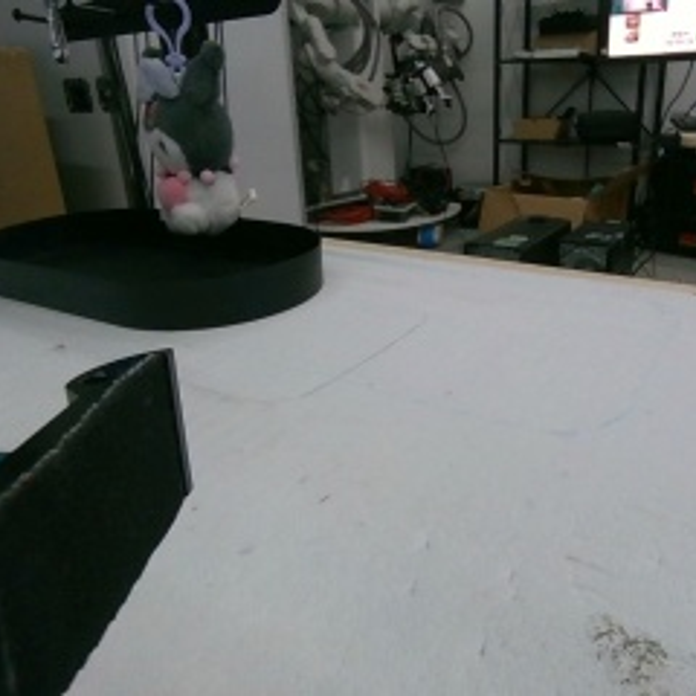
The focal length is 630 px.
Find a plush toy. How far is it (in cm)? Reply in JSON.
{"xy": [189, 129], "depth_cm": 43.0}
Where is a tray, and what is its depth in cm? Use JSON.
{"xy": [91, 279], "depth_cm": 37.5}
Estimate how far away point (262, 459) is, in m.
0.242
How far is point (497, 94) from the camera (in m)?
3.135
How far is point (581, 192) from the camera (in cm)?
267.5
